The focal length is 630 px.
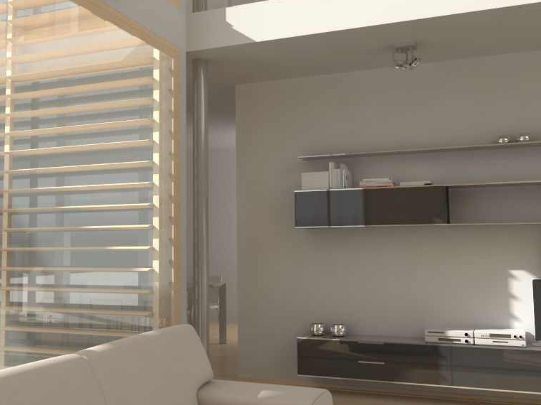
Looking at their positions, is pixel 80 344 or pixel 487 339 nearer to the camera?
pixel 80 344

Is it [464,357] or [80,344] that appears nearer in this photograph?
[80,344]

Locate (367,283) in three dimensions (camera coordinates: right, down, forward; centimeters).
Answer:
(81, 68, 534)

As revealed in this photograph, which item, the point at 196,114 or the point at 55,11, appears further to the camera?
the point at 196,114

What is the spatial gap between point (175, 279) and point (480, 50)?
9.58ft

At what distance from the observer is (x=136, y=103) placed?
13.4ft

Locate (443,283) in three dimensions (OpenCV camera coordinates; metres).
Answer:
(1.38, 0.65, 5.13)

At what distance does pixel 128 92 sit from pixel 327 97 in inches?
82.6

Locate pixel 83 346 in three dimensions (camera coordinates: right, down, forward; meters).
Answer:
(-1.04, 0.80, 3.49)

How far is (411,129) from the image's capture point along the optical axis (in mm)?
5285

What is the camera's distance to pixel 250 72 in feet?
17.8

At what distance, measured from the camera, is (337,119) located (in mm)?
5501

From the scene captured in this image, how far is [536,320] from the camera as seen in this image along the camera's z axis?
4771 mm

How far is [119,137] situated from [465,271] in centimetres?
291

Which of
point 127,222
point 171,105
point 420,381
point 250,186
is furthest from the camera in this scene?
point 250,186

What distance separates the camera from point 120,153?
3.90m

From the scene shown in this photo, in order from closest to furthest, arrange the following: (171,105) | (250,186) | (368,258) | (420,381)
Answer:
1. (171,105)
2. (420,381)
3. (368,258)
4. (250,186)

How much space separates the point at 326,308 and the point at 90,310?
242 centimetres

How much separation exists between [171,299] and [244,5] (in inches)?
87.5

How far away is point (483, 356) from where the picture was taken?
4.73 meters

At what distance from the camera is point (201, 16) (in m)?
4.77

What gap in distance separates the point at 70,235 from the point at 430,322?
3046mm

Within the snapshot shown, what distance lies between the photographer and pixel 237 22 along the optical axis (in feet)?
15.3
